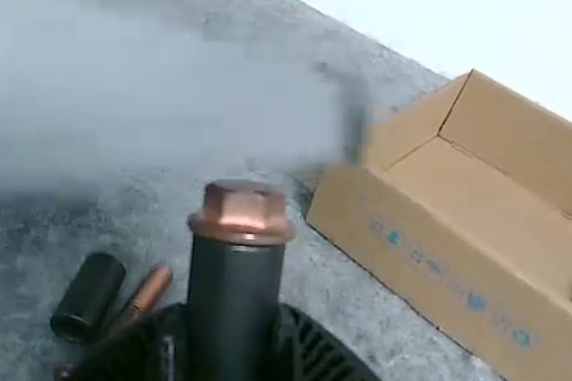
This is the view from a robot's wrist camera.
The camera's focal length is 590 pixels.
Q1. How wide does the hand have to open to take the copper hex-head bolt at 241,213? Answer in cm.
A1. 1.7 centimetres

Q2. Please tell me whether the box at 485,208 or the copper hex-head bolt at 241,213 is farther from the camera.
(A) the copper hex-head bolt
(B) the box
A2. B

